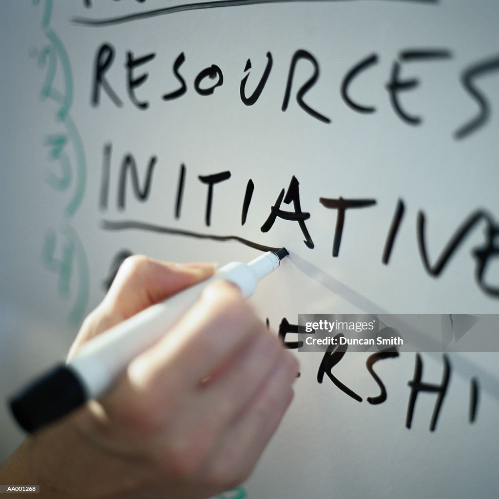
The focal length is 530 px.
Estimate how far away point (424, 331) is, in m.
0.279
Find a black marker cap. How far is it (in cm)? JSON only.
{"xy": [47, 399], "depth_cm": 19.2}
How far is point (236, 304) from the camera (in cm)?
22.6
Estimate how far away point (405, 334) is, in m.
0.284
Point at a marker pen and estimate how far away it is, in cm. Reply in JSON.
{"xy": [122, 348], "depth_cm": 21.2}
